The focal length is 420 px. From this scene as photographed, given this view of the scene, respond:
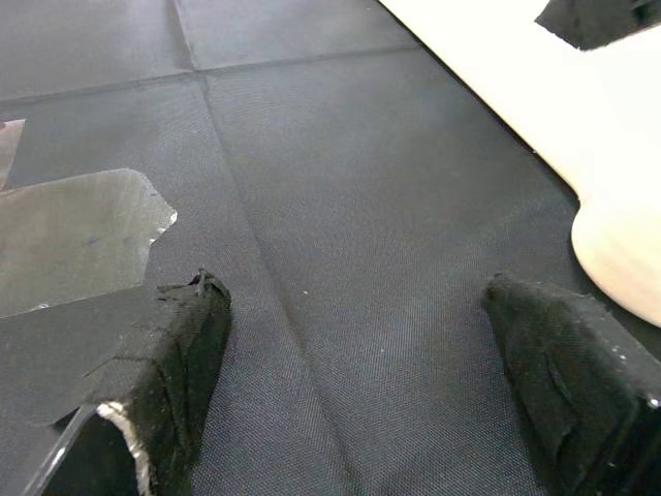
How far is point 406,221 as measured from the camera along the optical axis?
138mm

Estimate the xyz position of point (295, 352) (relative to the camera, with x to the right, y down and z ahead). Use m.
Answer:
(-0.009, 0.026, 0.104)

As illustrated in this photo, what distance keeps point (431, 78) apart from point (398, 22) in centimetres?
6.3

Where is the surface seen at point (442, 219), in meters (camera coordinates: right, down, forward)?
(0.037, -0.010, 0.139)

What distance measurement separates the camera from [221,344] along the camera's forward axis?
95mm

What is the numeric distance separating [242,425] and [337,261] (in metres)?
0.053

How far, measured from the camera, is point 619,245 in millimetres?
108

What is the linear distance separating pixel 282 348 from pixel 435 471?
0.044m

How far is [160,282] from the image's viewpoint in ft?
0.391

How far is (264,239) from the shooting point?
0.131m

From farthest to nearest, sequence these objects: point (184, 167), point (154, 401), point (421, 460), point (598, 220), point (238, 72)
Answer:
point (238, 72)
point (184, 167)
point (598, 220)
point (421, 460)
point (154, 401)

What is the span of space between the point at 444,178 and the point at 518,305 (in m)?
0.078

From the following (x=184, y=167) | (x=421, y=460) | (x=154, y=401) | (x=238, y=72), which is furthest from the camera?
(x=238, y=72)

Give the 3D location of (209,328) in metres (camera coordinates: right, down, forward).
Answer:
(-0.024, 0.016, 0.084)

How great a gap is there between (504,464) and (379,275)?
0.056 metres

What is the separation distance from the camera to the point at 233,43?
22.1 centimetres

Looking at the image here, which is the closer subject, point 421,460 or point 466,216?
point 421,460

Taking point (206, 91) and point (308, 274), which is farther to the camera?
point (206, 91)

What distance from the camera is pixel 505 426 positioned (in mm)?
92

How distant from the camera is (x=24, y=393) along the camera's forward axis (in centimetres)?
9.7

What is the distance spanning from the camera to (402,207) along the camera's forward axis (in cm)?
14.3

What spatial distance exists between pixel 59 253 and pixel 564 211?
0.164m

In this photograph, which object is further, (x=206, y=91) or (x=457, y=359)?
(x=206, y=91)
